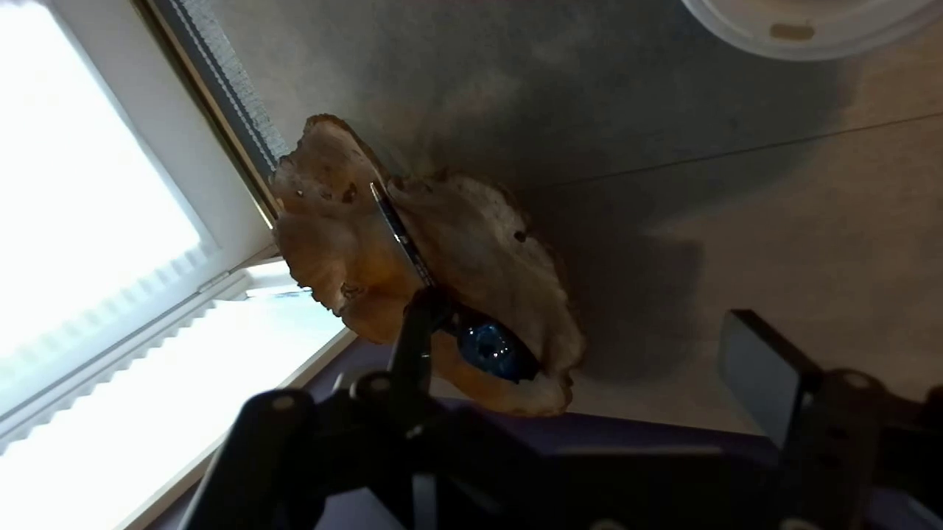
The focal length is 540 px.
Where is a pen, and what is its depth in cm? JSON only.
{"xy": [404, 235], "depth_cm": 45.2}
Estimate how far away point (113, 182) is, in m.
1.595
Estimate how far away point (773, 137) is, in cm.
29.1
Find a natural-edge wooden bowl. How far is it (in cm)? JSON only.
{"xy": [472, 266], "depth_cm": 45.0}
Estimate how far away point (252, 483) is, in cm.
8.7
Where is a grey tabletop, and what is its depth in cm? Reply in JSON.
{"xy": [796, 191], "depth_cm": 30.1}
